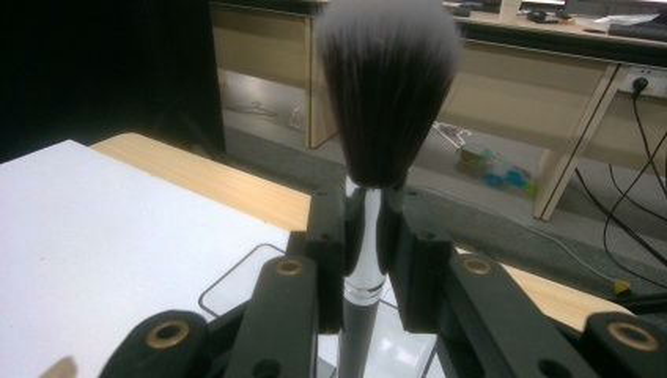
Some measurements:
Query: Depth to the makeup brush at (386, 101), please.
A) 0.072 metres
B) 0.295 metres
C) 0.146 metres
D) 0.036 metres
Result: A
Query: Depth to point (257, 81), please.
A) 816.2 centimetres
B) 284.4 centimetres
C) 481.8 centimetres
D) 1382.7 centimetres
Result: B
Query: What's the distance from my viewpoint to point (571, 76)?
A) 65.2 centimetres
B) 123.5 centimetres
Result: B
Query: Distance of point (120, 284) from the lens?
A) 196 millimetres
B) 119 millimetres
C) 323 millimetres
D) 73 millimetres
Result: C
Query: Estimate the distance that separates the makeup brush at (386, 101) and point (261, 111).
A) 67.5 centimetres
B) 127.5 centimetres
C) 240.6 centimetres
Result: C
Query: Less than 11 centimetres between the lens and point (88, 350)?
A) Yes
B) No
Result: B
